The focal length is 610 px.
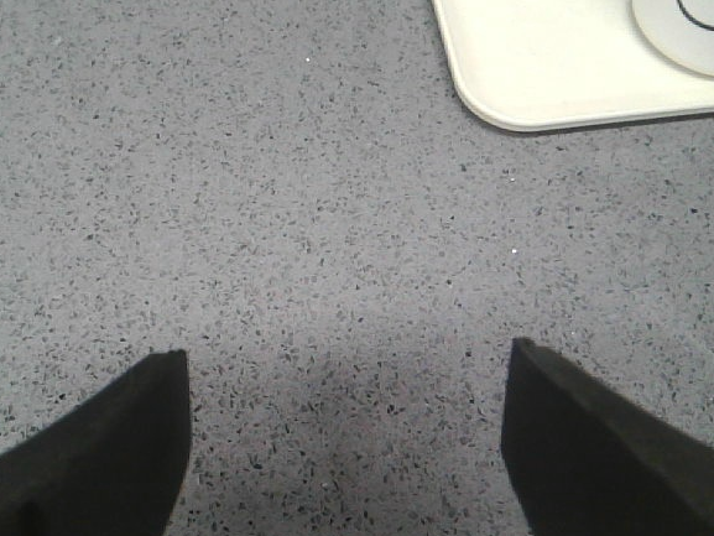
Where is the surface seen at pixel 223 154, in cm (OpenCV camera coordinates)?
(-6.3, -5.4, 28.6)

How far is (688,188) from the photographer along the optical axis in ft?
0.960

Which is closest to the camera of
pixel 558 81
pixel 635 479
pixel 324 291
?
pixel 635 479

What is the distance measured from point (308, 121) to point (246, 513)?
17.6 centimetres

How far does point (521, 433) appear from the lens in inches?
4.24

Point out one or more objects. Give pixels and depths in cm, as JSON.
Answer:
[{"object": "mug", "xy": [694, 20], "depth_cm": 31.9}]

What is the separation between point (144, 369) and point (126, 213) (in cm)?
18.7

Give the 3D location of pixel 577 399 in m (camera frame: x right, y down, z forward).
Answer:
(0.032, 0.019, 0.090)

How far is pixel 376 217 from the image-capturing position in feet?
0.911

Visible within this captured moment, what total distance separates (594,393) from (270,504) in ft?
0.552

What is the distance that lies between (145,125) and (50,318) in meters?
0.100

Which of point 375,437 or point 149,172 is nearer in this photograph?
point 375,437

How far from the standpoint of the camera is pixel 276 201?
27.8 centimetres

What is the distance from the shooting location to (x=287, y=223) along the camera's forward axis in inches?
10.79

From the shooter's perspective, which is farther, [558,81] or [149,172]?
[558,81]

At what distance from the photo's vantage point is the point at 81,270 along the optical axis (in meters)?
0.260

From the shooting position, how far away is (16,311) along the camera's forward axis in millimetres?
252

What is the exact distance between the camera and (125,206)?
27.3cm
